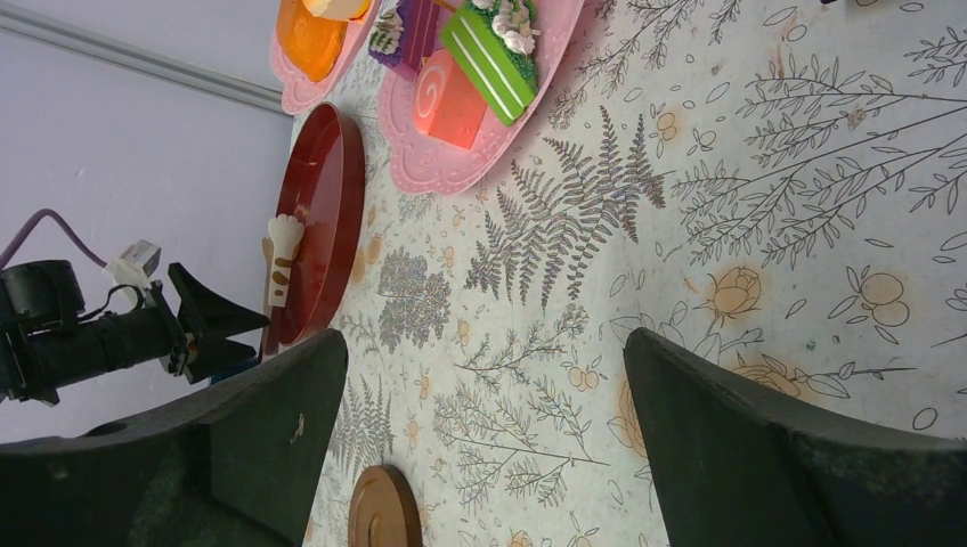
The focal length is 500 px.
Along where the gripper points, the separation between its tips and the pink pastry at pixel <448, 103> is 21.1 cm.
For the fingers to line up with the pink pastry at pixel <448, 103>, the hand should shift 2.5 cm to the left.
